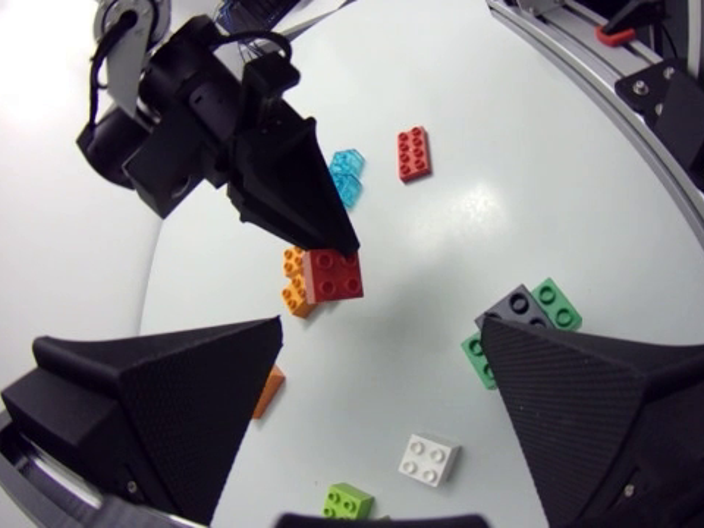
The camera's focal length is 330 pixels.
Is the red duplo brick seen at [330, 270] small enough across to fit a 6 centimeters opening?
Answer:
yes
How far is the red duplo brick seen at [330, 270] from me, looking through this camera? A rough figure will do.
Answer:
about 19 centimeters
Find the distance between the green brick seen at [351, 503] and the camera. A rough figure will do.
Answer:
about 19 centimeters
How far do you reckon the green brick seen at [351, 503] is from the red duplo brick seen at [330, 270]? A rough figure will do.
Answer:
about 18 centimeters
